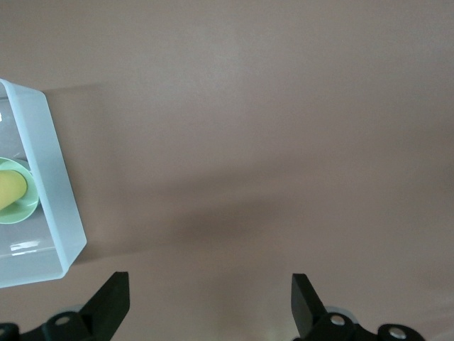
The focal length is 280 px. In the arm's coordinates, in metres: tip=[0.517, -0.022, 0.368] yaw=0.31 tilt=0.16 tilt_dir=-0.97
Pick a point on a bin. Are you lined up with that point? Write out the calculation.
Bin: at (53, 192)
Going straight down, the gripper lands at: (214, 158)
Gap right in the picture ≈ -0.272 m
Gap up in the picture ≈ -0.037 m
Picture right, in the arm's axes = (cos(yaw), sin(yaw)) = (cos(0.31), sin(0.31)) = (0.952, 0.305)
Picture up, in the arm's axes = (-sin(yaw), cos(yaw)) = (-0.305, 0.952)
Move = gap right · picture right + gap up · picture up = -0.272 · (0.952, 0.305) + (-0.037) · (-0.305, 0.952) = (-0.248, -0.118) m
New position = tip + move = (0.517, -0.022) + (-0.248, -0.118) = (0.269, -0.140) m
Length of the move = √((-0.248)² + (-0.118)²) = 0.275 m
Lined up (within 0.02 m)? 0.275 ≥ 0.02, so no
